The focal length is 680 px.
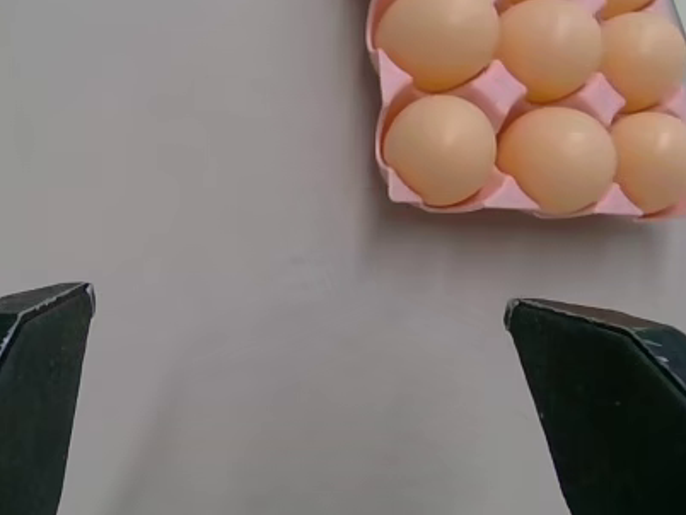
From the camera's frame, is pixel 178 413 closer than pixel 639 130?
Yes

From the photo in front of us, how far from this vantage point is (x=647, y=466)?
0.076 meters

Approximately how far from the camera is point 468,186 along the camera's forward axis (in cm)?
23.3

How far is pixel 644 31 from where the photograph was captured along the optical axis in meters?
0.277

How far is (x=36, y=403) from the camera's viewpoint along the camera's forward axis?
7.3cm

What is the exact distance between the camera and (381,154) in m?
0.247

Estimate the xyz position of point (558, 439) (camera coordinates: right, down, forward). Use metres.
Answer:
(0.029, 0.025, 0.096)

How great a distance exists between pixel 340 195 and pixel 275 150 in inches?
1.15

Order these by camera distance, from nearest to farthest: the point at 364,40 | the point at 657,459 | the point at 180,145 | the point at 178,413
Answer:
1. the point at 657,459
2. the point at 178,413
3. the point at 180,145
4. the point at 364,40

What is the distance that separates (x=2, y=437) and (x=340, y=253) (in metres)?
0.185

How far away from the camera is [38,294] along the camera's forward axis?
3.31 inches

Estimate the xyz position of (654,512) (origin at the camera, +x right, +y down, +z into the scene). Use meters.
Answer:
(0.033, 0.027, 0.075)

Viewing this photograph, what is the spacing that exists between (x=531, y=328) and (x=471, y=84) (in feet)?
0.563

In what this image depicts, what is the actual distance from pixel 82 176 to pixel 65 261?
31 millimetres

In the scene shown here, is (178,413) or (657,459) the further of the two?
(178,413)

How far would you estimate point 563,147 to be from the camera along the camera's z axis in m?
0.246

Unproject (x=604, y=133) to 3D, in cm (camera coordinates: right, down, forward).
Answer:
(9.2, -4.4, 25.2)

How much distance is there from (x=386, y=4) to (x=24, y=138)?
14.1 centimetres

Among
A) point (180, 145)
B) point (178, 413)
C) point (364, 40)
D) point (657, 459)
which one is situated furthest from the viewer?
point (364, 40)

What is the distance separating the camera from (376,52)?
249mm

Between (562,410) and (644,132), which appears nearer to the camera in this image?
(562,410)

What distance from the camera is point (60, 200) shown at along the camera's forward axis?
0.706 feet

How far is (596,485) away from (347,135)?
19.7 centimetres
